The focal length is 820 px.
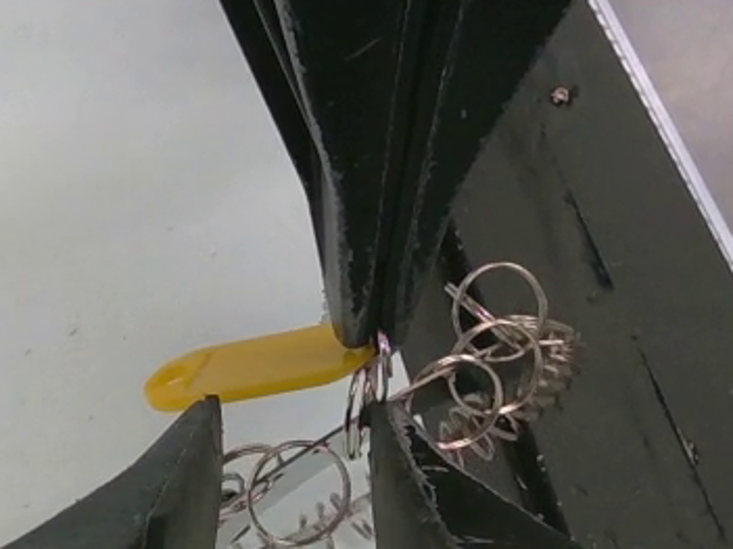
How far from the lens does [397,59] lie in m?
0.111

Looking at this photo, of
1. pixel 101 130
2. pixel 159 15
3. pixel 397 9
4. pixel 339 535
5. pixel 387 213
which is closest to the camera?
pixel 397 9

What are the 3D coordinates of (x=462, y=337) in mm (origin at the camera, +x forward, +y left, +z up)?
(366, -42, -28)

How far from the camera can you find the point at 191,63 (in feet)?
1.393

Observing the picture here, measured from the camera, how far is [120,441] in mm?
330

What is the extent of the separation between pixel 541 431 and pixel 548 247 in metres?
0.089

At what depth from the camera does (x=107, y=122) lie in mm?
402

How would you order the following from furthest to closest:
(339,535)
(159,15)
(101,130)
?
(159,15)
(101,130)
(339,535)

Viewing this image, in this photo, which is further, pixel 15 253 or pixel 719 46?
pixel 719 46

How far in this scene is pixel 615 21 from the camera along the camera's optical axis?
1.497ft

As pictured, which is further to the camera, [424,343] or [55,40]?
[55,40]

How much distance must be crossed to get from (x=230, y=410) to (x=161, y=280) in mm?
69

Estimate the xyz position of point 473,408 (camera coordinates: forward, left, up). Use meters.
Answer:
(0.352, -0.045, -0.058)

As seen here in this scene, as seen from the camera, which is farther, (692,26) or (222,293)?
(692,26)

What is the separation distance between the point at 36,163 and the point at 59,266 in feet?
0.192

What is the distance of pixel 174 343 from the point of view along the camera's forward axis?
352 millimetres

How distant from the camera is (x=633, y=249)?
1.282 feet

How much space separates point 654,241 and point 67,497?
0.286 m

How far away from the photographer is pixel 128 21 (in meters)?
0.434

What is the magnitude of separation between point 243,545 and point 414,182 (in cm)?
23.1

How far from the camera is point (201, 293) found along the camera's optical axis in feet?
1.198

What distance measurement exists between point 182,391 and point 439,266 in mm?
224

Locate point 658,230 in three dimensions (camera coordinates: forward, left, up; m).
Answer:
(0.397, -0.137, 0.020)
